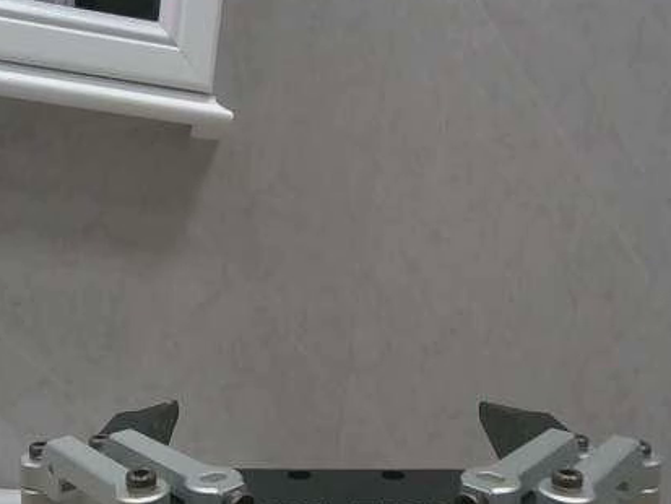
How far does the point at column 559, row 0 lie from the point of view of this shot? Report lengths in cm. About 70.7 centimetres
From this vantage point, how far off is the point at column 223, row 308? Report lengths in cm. About 63.9 centimetres
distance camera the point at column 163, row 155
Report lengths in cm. About 61.3 centimetres
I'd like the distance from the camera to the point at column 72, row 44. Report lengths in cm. About 47.9 centimetres
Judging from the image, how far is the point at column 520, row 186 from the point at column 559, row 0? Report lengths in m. About 0.206 metres
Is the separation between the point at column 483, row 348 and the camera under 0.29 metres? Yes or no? No
